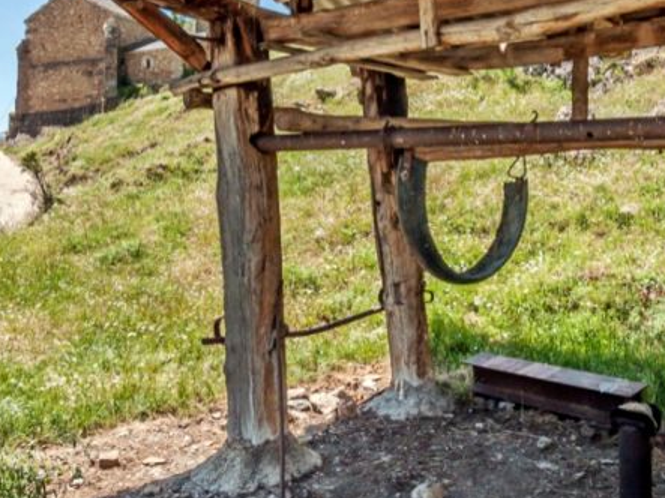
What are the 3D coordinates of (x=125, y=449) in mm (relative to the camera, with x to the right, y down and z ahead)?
(-1460, 1394, 6249)

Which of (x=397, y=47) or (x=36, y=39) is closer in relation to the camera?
(x=397, y=47)

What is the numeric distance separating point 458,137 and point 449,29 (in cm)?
89

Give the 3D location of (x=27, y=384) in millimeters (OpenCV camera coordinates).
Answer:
(-2553, 1079, 7338)

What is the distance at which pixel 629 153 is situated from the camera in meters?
11.6

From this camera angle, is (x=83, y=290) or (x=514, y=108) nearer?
(x=83, y=290)

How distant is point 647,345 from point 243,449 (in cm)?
361

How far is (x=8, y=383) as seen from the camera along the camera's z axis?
7383 mm

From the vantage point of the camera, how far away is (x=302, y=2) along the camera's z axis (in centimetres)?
477

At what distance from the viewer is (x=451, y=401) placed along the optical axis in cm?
626

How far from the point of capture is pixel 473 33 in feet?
12.0

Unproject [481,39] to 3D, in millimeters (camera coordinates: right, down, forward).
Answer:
(737, -1034, 3626)

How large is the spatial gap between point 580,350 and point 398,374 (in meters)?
1.65

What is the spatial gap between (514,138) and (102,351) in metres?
5.36

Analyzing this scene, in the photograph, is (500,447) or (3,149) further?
(3,149)

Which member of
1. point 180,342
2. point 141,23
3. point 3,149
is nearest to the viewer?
point 141,23

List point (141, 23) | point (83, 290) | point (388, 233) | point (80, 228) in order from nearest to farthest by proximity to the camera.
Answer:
point (141, 23)
point (388, 233)
point (83, 290)
point (80, 228)

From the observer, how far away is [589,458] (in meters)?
5.22

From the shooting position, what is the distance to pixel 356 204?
41.8 feet

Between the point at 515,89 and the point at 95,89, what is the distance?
26.3m

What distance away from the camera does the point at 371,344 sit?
312 inches

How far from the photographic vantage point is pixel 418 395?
20.6 feet

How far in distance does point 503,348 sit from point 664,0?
4579mm
